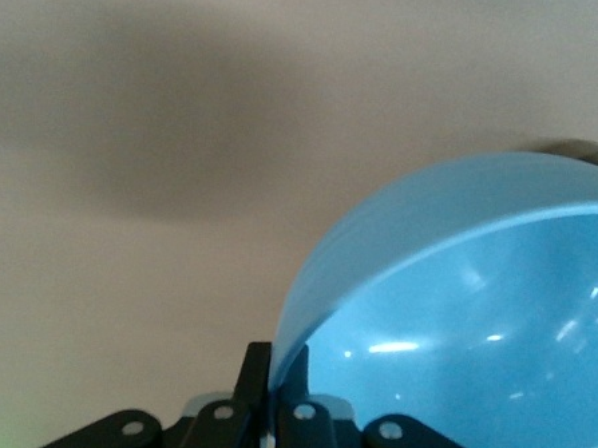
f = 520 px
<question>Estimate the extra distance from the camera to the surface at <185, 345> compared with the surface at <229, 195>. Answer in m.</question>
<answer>roughly 0.078 m</answer>
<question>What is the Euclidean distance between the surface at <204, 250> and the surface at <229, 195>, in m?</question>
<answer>roughly 0.048 m</answer>
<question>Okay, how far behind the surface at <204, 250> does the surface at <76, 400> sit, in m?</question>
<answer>roughly 0.073 m</answer>
